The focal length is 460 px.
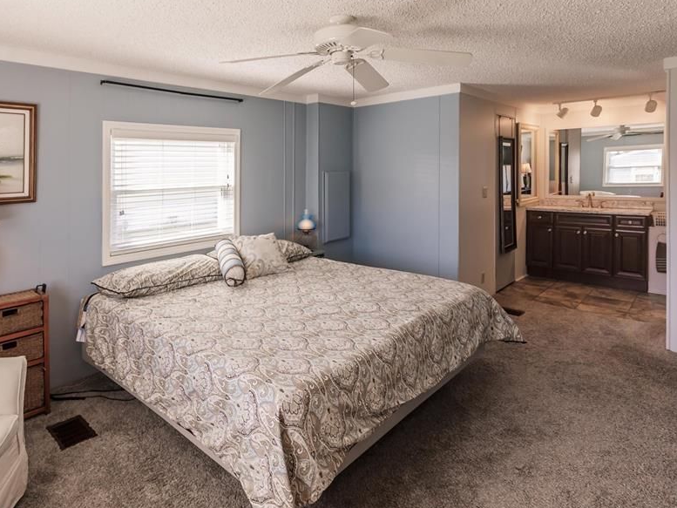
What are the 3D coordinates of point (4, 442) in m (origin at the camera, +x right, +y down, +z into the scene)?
(-1.42, 0.80, 1.85)

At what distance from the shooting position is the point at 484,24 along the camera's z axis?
2808 mm

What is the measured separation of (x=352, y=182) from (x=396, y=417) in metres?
3.46

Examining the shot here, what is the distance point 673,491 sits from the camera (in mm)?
2366

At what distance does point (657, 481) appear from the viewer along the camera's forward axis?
2.43 meters

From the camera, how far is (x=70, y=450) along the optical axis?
8.19 ft

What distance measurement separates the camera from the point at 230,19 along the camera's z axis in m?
2.55

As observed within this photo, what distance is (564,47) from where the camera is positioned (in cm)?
338

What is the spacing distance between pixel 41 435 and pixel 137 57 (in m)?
2.63

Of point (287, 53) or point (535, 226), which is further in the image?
point (535, 226)

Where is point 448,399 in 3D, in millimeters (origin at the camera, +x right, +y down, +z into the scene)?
(744, 998, 3223)

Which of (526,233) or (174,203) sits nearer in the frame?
(174,203)

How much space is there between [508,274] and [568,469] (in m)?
4.08

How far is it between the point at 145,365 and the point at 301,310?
992 mm

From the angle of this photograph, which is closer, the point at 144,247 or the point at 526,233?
the point at 144,247

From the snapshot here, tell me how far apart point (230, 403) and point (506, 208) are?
494cm

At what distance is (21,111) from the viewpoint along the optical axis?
2.93 m

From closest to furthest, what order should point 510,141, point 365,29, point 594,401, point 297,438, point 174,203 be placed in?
1. point 297,438
2. point 365,29
3. point 594,401
4. point 174,203
5. point 510,141

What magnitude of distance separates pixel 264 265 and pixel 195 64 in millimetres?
1715

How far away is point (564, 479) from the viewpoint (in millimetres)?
2421

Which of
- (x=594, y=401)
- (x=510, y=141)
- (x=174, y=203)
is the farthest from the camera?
(x=510, y=141)

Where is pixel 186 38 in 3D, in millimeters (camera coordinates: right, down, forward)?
(-984, -1394, 2848)

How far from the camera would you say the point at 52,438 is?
259cm
